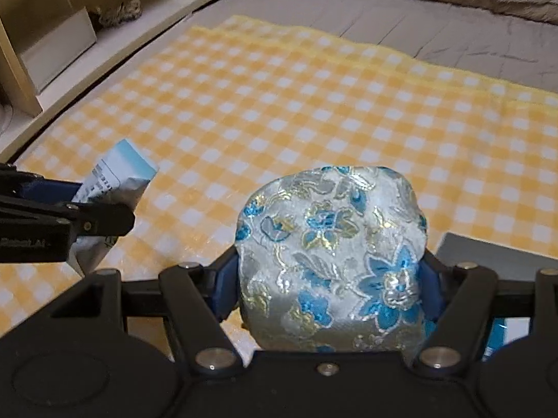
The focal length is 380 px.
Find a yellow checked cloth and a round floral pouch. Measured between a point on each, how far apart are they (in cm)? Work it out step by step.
Yellow checked cloth: at (244, 104), depth ~ 48.7 cm
Round floral pouch: at (329, 243), depth ~ 11.7 cm
Offset in the image plane ~ 14.6 cm
Depth offset = 48.7 - 11.7 = 37.0 cm
Distance = sqrt(offset in the image plane**2 + depth offset**2) = sqrt(14.6**2 + 37.0**2) = 39.8 cm
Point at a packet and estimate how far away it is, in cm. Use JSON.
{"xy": [121, 176], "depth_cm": 19.5}
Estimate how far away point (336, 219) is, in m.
0.122
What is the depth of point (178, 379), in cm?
4.8
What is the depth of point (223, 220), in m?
0.356
